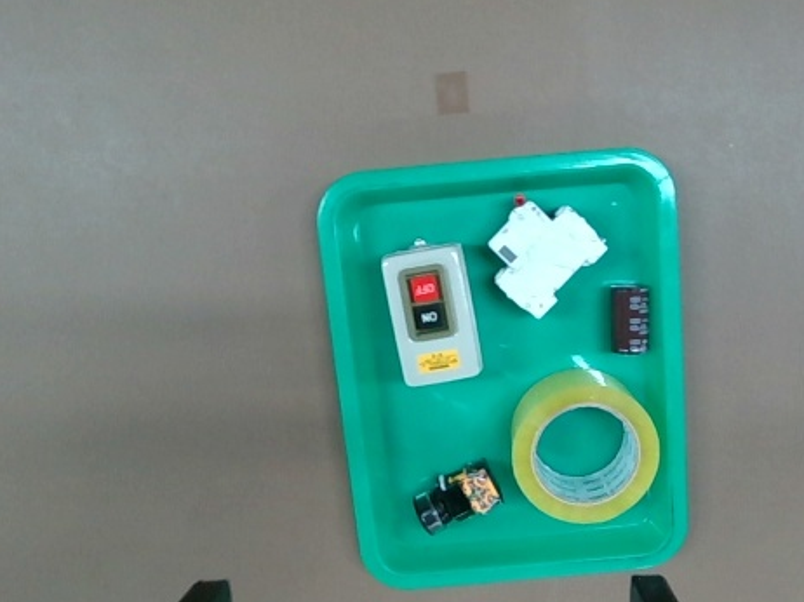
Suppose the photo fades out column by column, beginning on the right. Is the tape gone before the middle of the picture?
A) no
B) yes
B
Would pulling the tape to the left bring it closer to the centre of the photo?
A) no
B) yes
B
